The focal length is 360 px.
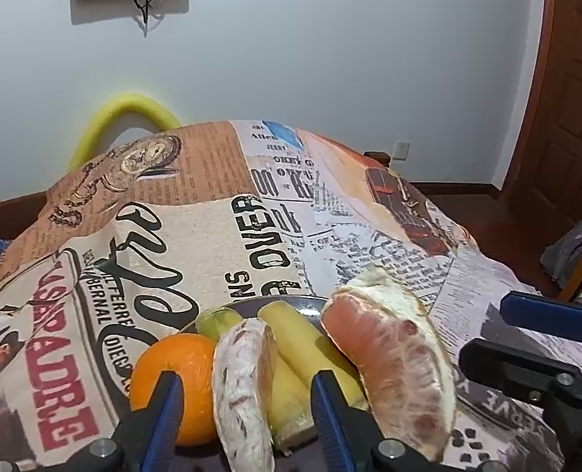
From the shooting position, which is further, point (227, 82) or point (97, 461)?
point (227, 82)

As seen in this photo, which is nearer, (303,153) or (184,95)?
(303,153)

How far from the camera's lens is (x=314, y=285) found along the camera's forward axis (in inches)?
13.48

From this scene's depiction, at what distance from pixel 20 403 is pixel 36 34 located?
1304 millimetres

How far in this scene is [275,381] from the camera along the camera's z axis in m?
0.190

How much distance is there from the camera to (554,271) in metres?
1.407

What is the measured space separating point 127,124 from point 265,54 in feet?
1.914

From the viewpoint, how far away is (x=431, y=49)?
4.828 ft

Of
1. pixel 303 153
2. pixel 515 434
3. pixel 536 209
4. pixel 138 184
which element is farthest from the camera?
pixel 536 209

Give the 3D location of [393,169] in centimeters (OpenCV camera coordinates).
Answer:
(53.7, -35.6, 180.8)

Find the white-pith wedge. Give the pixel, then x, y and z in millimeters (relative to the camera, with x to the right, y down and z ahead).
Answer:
(246, 410), at (-18, 74, 139)

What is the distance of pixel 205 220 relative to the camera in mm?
400

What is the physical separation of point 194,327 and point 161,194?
23.2 centimetres

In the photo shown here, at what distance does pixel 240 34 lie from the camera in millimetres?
1186

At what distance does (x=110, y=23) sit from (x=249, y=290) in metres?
1.193

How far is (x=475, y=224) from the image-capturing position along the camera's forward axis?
70.98 inches

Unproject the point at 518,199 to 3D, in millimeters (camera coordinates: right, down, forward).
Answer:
(1438, -279, 1928)

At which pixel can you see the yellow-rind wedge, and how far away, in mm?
[394, 357], 180 mm

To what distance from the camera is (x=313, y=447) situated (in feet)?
0.609
